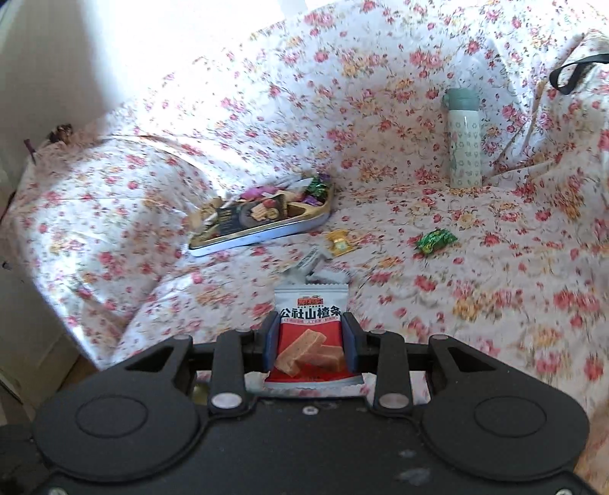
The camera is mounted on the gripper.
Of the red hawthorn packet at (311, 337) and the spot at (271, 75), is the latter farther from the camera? Yes
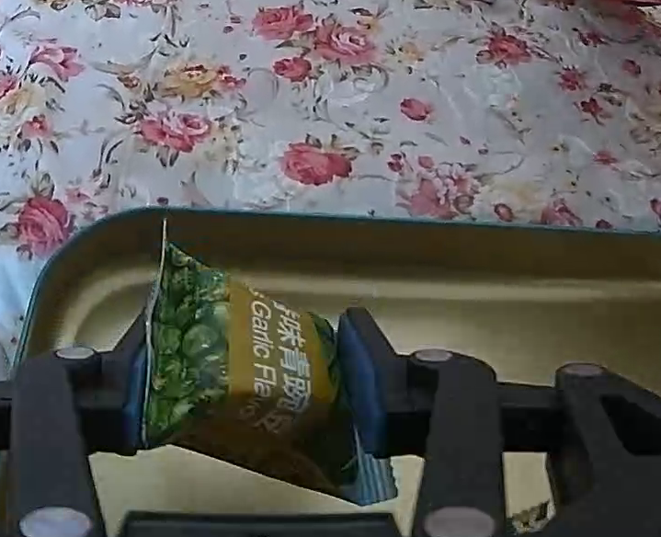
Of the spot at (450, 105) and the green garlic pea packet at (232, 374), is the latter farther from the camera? No
